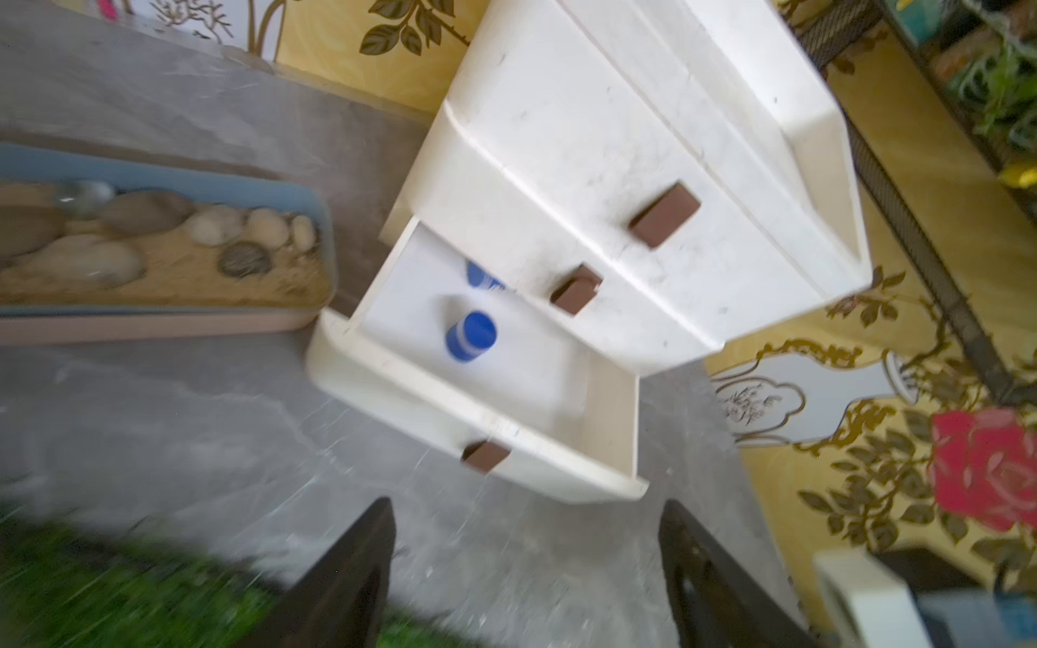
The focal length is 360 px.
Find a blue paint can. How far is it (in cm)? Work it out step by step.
Pixel: (473, 333)
Opposite edges: (450, 352), (492, 320)
Size in pixels = sqrt((492 - 450)**2 + (352 - 320)**2) = 53 px
Real size ~ 4.5 cm
Depth = focal length * real size / size in pixels = 360 * 4.5 / 53 = 30.6 cm
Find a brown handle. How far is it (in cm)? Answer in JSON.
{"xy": [675, 208], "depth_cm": 19.7}
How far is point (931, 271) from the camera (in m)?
0.419
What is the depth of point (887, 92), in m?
0.467
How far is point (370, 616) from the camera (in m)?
0.088
